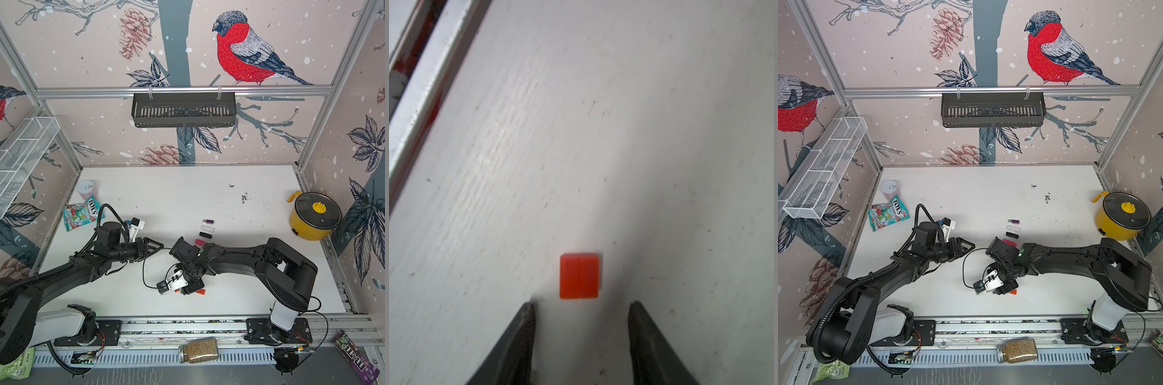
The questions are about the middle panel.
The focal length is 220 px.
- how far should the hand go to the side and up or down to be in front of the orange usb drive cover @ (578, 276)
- You'd go 0.2 centimeters left and 1.3 centimeters up.
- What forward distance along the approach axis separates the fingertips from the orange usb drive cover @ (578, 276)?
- Approx. 0.8 centimeters.
